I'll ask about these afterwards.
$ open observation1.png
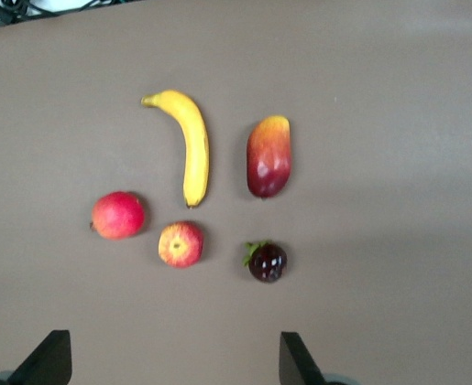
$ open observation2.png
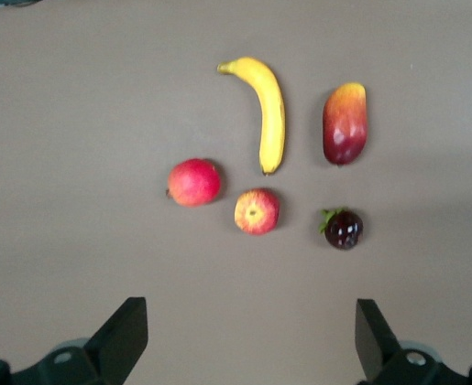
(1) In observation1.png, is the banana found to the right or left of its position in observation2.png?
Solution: left
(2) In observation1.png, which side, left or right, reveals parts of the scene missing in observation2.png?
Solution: right
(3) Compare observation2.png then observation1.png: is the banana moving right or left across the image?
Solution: left
